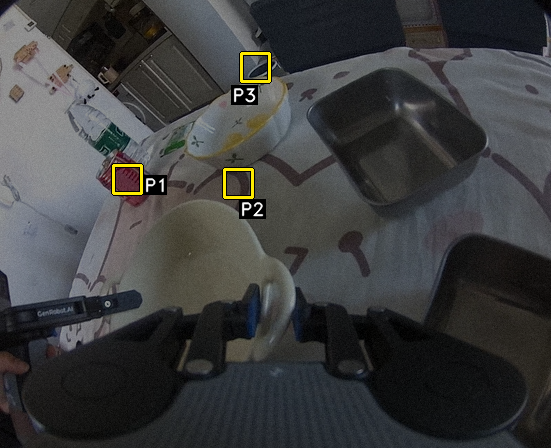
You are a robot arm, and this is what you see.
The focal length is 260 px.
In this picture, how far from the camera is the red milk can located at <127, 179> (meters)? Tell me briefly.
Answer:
The depth is 0.355 m.
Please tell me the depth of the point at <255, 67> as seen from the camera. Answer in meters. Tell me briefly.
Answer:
Roughly 1.723 m.
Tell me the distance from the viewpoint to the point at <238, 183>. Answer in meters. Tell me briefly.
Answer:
I'd say 0.284 m.
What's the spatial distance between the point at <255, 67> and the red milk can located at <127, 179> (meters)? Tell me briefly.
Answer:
Estimated: 1.846 m.
